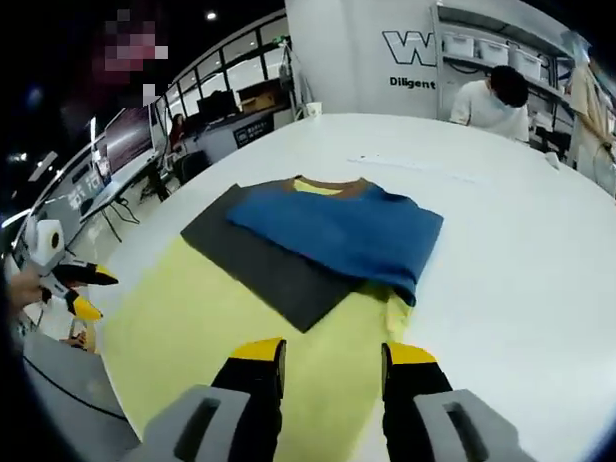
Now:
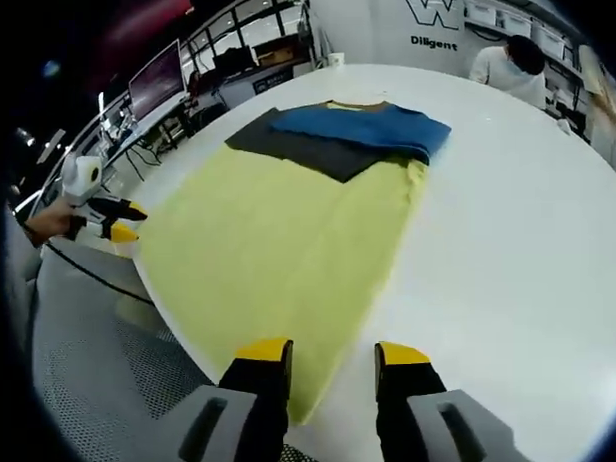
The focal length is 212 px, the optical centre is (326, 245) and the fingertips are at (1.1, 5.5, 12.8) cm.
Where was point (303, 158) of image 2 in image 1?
[257, 283]
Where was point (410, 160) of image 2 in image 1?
[390, 293]
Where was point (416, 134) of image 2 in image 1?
[399, 245]
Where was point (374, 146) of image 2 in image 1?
[344, 274]
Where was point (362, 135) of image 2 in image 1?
[330, 250]
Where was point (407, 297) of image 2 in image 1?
out of view
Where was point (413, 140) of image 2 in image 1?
[395, 259]
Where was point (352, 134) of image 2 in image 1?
[318, 247]
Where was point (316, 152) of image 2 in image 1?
[272, 274]
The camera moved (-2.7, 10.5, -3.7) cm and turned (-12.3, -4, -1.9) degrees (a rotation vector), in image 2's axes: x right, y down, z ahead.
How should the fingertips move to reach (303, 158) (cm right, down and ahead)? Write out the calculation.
In image 1: (257, 283)
Lens distortion: too large to triangulate
Estimated depth: about 25.7 cm
Right of the camera: about -3.0 cm
Down from the camera: about -11.3 cm
From the fingertips = (right, down, depth) - fingertips = (-3.0, -11.3, 25.7) - (1.1, 5.5, 12.8) = (-4.1, -16.8, 12.9) cm
Is that point where the fingertips would close? no
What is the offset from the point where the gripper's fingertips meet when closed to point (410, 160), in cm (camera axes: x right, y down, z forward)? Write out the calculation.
In image 1: (390, 293)
Lens distortion: too large to triangulate
Estimated depth: about 21.8 cm
Right of the camera: about 9.8 cm
Down from the camera: about -9.9 cm
From the fingertips = (right, down, depth) - fingertips = (9.8, -9.9, 21.8) - (1.1, 5.5, 12.8) = (8.7, -15.4, 9.0) cm
Is that point where the fingertips would close? no
